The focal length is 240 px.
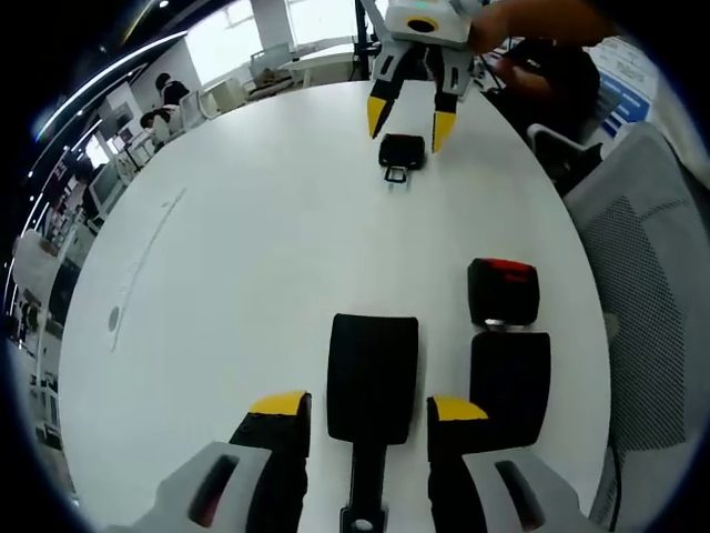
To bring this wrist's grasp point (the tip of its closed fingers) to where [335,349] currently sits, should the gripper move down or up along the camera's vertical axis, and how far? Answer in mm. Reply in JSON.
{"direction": "up", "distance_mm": 22}

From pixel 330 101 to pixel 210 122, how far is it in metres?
0.46

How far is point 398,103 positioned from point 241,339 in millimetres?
443

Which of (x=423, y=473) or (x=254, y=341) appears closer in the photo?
(x=423, y=473)

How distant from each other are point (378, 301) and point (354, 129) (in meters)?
0.27

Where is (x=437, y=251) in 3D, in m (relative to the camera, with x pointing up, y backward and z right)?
(0.026, -0.183, 0.059)

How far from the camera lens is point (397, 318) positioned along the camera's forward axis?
0.13 meters

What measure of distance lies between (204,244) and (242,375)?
158 millimetres

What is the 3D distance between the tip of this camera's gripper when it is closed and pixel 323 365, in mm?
47

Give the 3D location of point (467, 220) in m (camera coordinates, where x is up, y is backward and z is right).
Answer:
(0.058, -0.196, 0.094)

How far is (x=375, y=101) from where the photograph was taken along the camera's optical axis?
19.2cm

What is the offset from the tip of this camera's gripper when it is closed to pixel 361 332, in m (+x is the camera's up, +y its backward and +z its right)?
(0.031, -0.012, -0.006)

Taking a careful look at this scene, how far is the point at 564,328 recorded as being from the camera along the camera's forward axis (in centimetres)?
14.0

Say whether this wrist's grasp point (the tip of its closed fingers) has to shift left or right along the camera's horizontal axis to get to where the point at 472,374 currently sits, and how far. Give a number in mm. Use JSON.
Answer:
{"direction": "right", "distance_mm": 60}

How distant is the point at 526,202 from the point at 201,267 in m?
0.36

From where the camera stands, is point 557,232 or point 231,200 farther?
point 231,200

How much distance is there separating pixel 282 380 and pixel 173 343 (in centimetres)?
12.9

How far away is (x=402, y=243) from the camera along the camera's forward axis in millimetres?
189

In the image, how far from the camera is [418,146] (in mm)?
220

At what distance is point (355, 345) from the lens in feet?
0.41

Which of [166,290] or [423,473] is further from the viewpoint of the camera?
[166,290]

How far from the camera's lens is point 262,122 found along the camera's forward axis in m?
0.37

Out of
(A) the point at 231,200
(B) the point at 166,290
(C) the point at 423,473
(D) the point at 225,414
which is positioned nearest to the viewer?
(C) the point at 423,473

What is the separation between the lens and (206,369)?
15.3 cm

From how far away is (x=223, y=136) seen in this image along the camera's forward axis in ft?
1.25

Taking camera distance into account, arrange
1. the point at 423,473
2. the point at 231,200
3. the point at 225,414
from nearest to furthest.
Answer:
the point at 423,473
the point at 225,414
the point at 231,200

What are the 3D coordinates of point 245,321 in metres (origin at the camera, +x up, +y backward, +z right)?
(-0.030, -0.170, -0.096)
